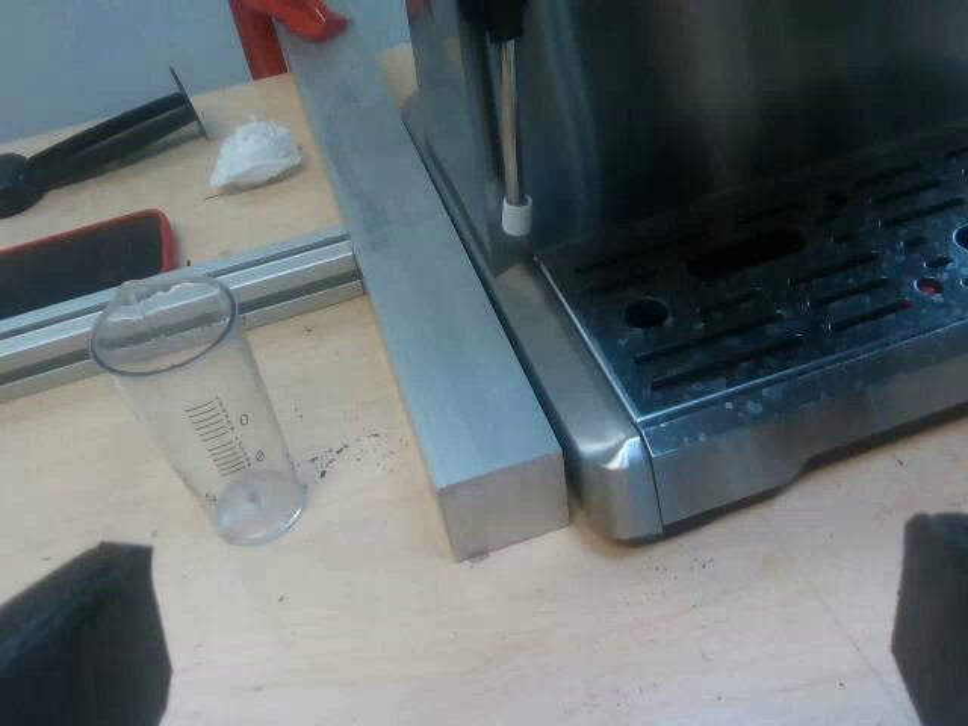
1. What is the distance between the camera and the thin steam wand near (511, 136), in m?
0.38 metres
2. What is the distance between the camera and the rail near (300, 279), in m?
0.48 metres
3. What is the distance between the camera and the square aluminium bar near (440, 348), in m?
0.40 metres
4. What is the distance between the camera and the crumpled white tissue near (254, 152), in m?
0.57 metres
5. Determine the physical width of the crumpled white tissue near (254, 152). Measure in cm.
5 centimetres
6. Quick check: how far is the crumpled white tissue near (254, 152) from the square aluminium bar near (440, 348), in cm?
25 centimetres
